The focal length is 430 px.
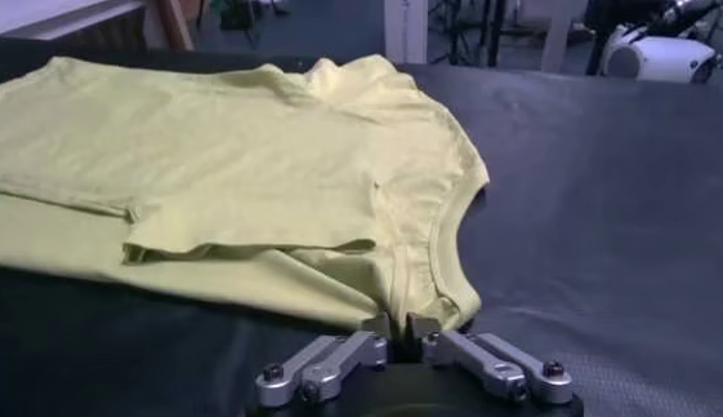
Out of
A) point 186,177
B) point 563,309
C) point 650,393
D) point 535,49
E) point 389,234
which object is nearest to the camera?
point 650,393

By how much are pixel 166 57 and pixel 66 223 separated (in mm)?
376

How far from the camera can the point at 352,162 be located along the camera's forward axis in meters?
0.38

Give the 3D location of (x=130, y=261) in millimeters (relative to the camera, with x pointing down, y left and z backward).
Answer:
(36, 156, -291)

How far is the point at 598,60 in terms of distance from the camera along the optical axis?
2.02m

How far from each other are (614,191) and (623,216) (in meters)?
0.03

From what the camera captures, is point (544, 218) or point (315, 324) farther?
point (544, 218)

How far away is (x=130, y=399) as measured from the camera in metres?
0.22

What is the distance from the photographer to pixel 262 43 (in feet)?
10.64

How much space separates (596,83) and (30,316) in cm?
57.9

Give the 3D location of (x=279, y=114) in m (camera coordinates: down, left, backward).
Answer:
(-0.099, 0.087, -0.457)

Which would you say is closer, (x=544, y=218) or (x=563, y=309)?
(x=563, y=309)

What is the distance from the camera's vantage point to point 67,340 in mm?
250

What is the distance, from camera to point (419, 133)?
0.41 m

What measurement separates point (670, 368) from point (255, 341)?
0.23m

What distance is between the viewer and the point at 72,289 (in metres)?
0.28

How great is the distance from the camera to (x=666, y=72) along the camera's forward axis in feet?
7.21

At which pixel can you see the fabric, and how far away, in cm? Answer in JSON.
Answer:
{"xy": [223, 173], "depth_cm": 37.1}
